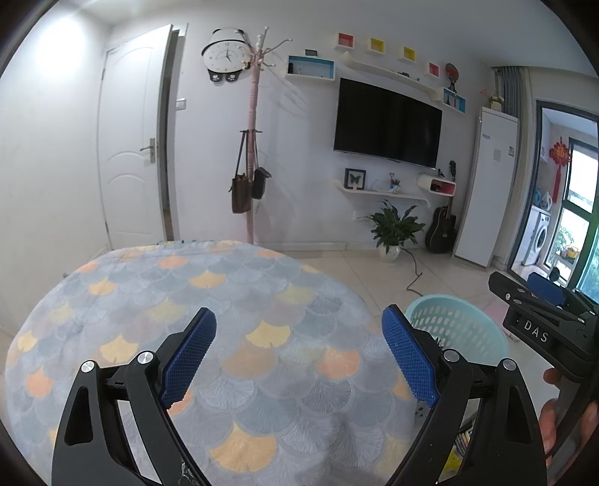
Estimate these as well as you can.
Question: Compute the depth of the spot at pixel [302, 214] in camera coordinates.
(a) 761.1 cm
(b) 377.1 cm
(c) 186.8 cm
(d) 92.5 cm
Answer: (c) 186.8 cm

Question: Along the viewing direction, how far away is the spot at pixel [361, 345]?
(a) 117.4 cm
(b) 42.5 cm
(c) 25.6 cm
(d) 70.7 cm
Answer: (c) 25.6 cm

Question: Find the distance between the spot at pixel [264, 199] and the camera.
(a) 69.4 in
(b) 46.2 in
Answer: (a) 69.4 in

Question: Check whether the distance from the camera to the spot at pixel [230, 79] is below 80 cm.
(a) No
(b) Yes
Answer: (a) No

